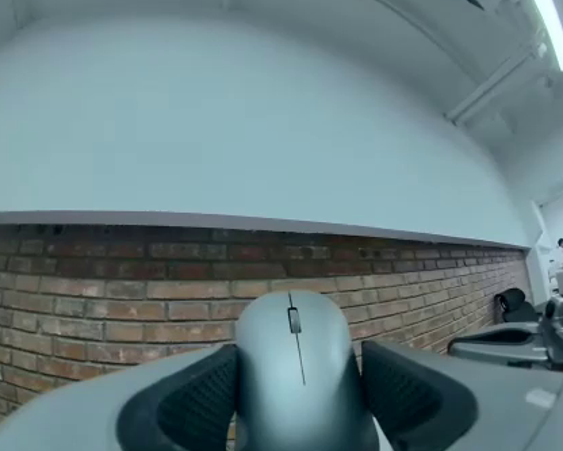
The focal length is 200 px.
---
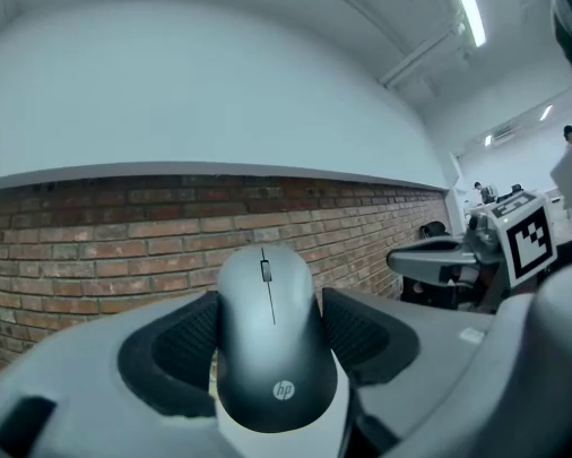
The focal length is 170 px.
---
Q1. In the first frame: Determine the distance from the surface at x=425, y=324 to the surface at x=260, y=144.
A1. 101.7 centimetres

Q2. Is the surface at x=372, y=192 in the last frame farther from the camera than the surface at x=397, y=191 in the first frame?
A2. yes

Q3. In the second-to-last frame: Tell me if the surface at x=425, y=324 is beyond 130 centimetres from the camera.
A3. no

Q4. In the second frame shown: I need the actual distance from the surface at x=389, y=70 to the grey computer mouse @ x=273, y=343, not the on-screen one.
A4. 273.8 centimetres

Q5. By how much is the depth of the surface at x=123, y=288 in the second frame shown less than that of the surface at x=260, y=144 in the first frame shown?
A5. 25.5 centimetres

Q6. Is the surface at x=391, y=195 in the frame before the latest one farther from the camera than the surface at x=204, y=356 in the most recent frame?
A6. yes

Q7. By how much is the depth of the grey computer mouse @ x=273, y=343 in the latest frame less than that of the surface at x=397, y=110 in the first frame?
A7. 108.1 centimetres

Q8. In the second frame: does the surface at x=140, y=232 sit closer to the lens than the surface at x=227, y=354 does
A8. no

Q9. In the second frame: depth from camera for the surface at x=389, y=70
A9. 144.2 centimetres

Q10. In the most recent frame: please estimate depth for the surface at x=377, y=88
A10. 142.5 centimetres

